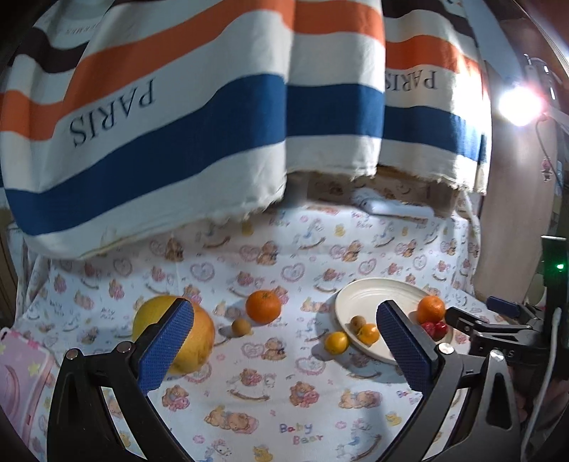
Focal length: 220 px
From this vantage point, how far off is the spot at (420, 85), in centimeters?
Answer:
Roughly 22.9 centimeters.
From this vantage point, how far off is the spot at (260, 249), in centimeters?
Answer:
Roughly 29.8 centimeters.
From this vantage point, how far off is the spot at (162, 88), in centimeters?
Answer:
Roughly 16.4 centimeters.
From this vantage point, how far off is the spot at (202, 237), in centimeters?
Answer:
Roughly 27.7 centimeters.
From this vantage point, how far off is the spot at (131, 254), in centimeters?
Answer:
Roughly 26.4 centimeters.
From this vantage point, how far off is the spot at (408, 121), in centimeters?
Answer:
Roughly 28.3 centimeters.
